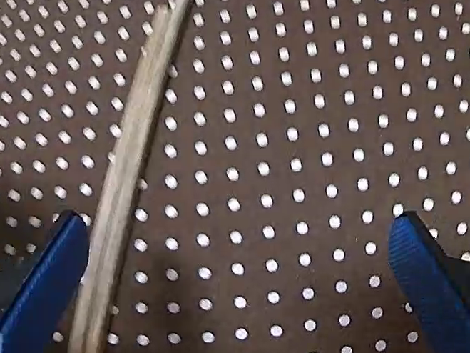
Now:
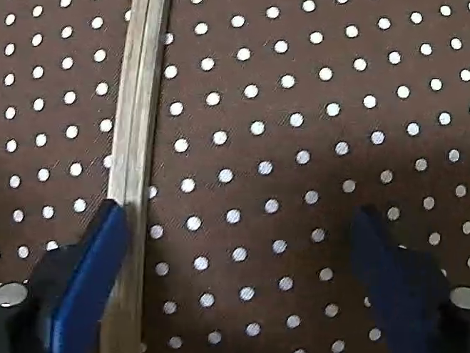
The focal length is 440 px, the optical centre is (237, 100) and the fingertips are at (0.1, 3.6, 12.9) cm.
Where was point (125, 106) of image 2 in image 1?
[130, 116]
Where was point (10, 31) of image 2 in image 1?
[42, 65]
